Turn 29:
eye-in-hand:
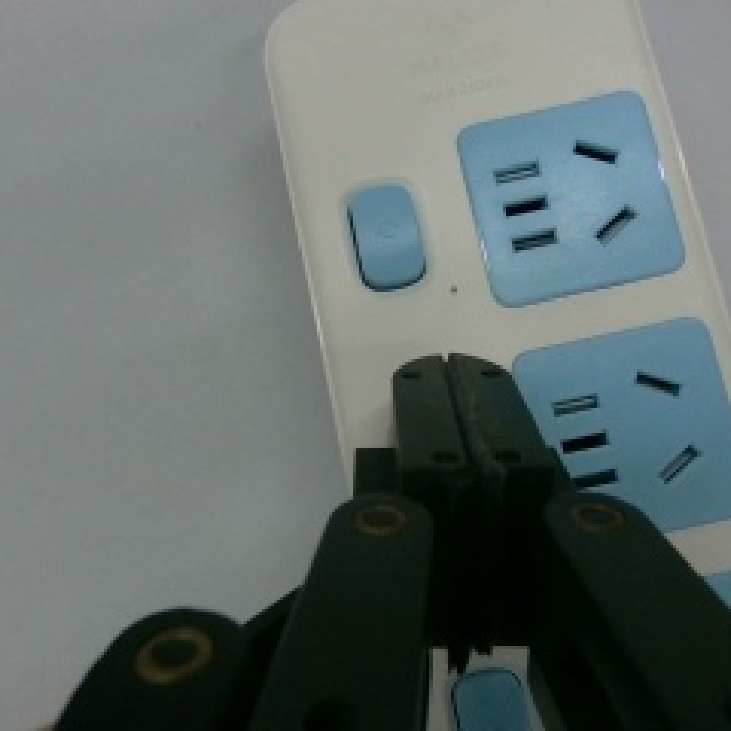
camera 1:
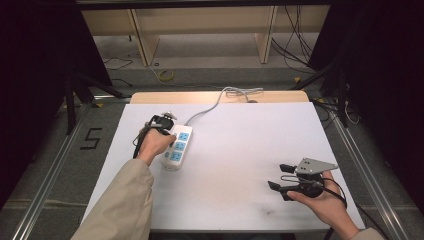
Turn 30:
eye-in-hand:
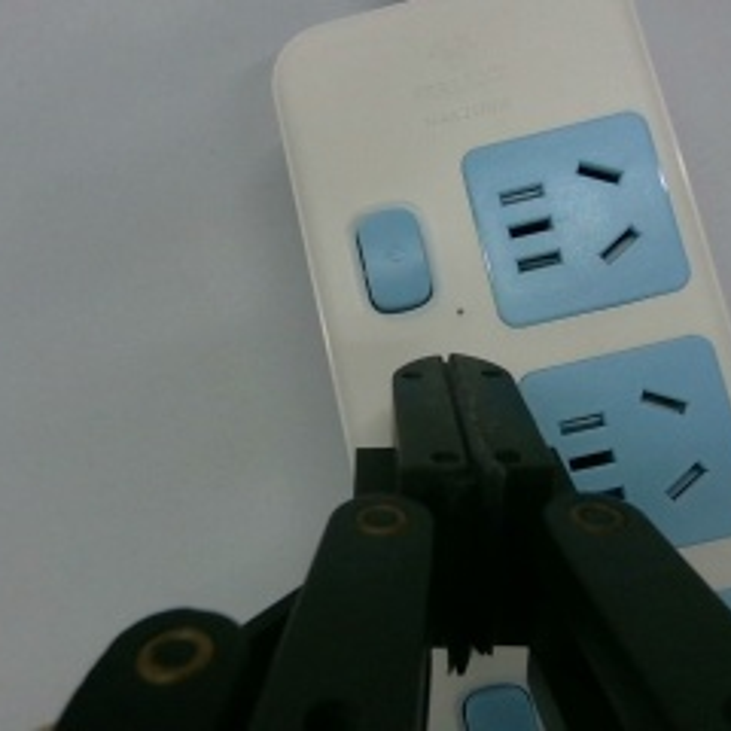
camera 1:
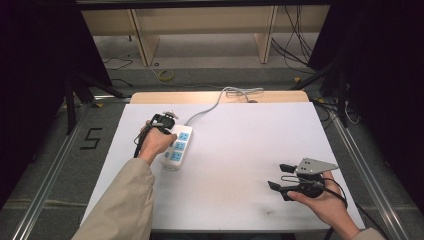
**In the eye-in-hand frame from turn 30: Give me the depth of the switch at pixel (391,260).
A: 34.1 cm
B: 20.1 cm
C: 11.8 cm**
C

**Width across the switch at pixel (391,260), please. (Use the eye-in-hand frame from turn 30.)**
1.1 cm.

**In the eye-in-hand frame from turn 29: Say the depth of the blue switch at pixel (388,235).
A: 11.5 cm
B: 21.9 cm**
A

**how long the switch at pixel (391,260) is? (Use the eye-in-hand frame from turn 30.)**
1.9 cm.

